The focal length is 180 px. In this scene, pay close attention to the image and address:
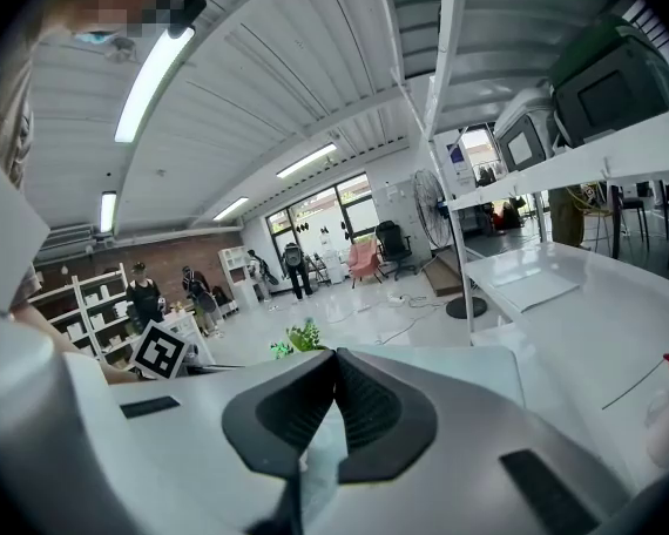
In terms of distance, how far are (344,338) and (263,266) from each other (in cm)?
350.4

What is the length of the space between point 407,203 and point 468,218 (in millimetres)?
1535

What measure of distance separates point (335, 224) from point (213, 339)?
12.667 ft

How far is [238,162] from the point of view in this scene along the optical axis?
8.647ft

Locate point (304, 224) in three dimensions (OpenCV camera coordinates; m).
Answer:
(-0.837, -1.193, 4.800)

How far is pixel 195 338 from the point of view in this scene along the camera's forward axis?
2152 mm

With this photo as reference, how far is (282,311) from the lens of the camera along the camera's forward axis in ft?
11.468

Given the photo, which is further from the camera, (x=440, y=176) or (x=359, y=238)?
(x=359, y=238)

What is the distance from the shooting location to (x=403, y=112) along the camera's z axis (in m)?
2.372

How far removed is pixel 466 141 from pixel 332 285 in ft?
15.384

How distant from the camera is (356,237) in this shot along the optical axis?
14.865ft

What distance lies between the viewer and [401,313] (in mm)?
1986

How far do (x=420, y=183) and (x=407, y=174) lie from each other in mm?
2661

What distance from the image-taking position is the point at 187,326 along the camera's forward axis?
1.903 metres

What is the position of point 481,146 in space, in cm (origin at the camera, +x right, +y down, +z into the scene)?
(332.0, -273.7, 276.9)

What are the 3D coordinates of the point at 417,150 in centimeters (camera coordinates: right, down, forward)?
(183.5, -260.0, 326.6)

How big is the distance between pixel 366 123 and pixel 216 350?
4.646 m

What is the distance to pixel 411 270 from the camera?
133.66 inches

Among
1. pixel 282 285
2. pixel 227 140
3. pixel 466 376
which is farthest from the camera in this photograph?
pixel 282 285

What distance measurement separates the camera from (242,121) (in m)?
1.744

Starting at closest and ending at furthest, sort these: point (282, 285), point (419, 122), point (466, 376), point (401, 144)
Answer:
point (466, 376), point (419, 122), point (401, 144), point (282, 285)

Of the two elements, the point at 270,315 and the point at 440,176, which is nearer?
the point at 440,176

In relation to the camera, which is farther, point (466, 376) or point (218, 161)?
point (218, 161)
